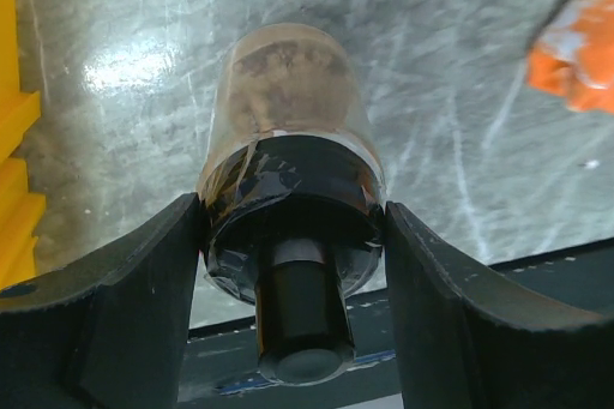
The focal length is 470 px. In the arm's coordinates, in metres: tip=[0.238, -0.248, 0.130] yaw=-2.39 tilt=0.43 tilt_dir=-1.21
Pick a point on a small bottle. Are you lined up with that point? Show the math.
Small bottle: pixel (292, 181)
Going straight down, the gripper lands at: (297, 209)
Gap right in the picture ≈ -0.003 m
Gap up in the picture ≈ 0.020 m
Picture right, in the arm's axes = (cos(yaw), sin(yaw)) = (cos(-2.39), sin(-2.39)) = (-0.731, -0.683)
Picture up, in the arm's axes = (-sin(yaw), cos(yaw)) = (0.683, -0.731)
Move = gap right * picture right + gap up * picture up = -0.003 * (-0.731, -0.683) + 0.020 * (0.683, -0.731) = (0.016, -0.013) m
New position = tip + move = (0.238, -0.248) + (0.016, -0.013) = (0.254, -0.261) m
Length of the move = sqrt(0.016^2 + (-0.013)^2) = 0.021 m
Lined up (within 0.02 m)? 0.021 >= 0.02, so no
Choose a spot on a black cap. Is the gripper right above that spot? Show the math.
Black cap: pixel (302, 325)
Going straight down, the gripper lands at: (297, 209)
Gap right in the picture ≈ -0.005 m
Gap up in the picture ≈ 0.001 m
Picture right, in the arm's axes = (cos(yaw), sin(yaw)) = (cos(-2.39), sin(-2.39)) = (-0.731, -0.683)
Picture up, in the arm's axes = (-sin(yaw), cos(yaw)) = (0.683, -0.731)
Move = gap right * picture right + gap up * picture up = -0.005 * (-0.731, -0.683) + 0.001 * (0.683, -0.731) = (0.004, 0.003) m
New position = tip + move = (0.238, -0.248) + (0.004, 0.003) = (0.242, -0.245) m
Length of the move = sqrt(0.004^2 + 0.003^2) = 0.005 m
Lined up (within 0.02 m)? 0.005 < 0.02, so yes
